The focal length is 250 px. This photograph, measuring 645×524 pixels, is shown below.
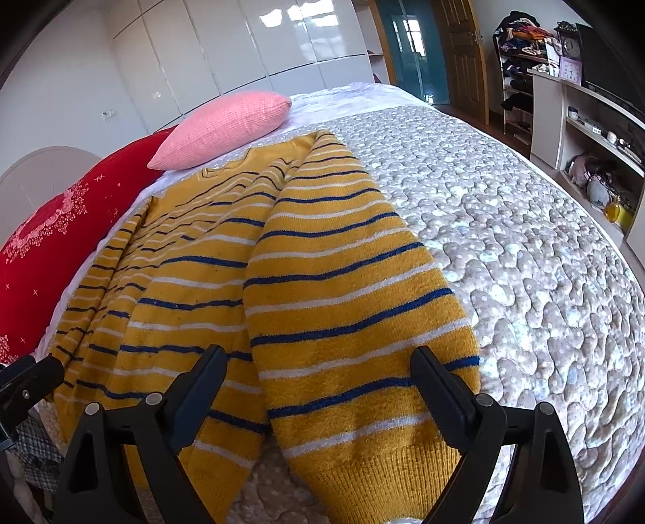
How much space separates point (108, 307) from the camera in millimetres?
185

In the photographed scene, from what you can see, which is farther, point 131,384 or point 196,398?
point 131,384

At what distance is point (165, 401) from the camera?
65 millimetres

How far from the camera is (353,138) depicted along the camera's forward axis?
0.359 meters

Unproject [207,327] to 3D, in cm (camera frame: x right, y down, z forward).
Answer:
(-7.6, 3.4, 15.5)

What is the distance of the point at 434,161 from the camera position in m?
0.242

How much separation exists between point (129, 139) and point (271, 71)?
1.376 metres

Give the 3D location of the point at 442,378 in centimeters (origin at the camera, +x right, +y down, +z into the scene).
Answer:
(4.7, 3.8, 8.0)

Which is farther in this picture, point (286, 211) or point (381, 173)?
point (381, 173)

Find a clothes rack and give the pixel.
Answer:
(524, 61)

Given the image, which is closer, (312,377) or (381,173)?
(312,377)

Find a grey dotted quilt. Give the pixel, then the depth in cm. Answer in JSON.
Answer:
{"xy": [504, 242], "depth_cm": 14.3}

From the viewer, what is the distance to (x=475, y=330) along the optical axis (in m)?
0.113

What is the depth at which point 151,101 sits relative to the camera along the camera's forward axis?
4.583ft

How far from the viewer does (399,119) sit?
387mm

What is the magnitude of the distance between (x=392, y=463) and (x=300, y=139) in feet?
1.412

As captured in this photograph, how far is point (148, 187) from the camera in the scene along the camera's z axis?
64.1 cm

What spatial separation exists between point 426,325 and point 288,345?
0.242 ft

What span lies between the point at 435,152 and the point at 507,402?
282 millimetres
